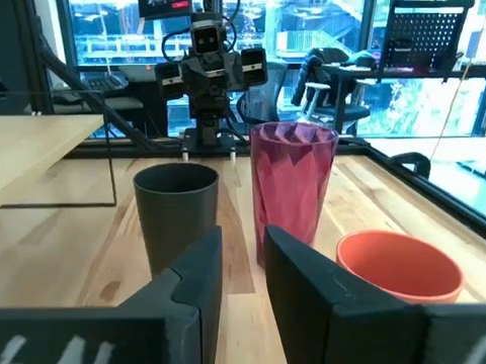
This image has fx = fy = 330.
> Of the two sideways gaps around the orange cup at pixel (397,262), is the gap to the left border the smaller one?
No
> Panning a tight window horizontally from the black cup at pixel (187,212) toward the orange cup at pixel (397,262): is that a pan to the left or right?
Right
